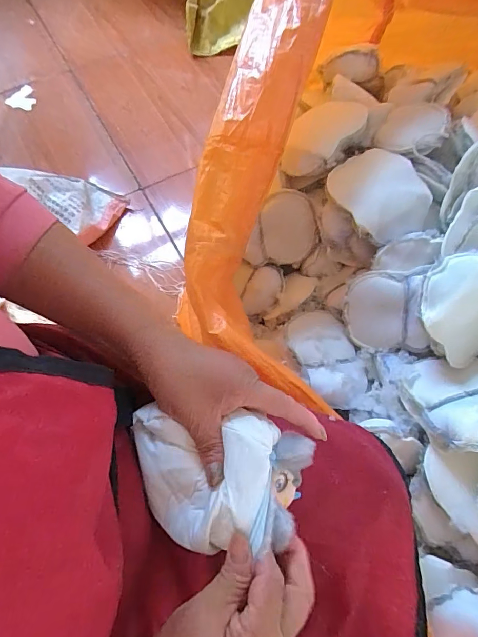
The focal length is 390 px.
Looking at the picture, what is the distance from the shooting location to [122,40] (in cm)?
129.3

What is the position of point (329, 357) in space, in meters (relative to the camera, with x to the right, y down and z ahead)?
(0.154, 0.066, 0.666)

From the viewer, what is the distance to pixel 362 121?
2.368 feet

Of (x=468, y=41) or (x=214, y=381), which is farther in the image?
(x=468, y=41)

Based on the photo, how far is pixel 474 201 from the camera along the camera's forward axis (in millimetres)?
585

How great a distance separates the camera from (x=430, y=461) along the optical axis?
0.552 metres

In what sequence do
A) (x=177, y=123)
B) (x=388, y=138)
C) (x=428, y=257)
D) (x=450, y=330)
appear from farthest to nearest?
1. (x=177, y=123)
2. (x=388, y=138)
3. (x=428, y=257)
4. (x=450, y=330)

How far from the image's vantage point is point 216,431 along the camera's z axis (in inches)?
12.16

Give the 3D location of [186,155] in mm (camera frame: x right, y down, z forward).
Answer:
(-150, -470, 1117)

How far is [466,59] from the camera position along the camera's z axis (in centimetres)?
83.1

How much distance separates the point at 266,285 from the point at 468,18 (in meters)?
0.618

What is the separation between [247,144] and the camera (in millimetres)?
573

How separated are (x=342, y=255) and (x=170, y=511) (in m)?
0.587

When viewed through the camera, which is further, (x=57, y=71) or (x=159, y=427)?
(x=57, y=71)

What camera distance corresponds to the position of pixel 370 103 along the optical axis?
749mm

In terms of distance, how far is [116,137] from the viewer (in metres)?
1.130

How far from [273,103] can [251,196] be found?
0.457ft

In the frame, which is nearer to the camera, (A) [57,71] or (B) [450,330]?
(B) [450,330]

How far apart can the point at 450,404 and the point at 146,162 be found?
0.975 metres

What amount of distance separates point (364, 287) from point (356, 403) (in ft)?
0.640

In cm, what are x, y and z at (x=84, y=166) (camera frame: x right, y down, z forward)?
(-44.3, -43.6, 111.2)

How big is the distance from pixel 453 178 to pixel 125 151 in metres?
0.846

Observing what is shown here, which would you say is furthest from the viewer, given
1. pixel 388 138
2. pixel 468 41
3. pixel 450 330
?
pixel 468 41
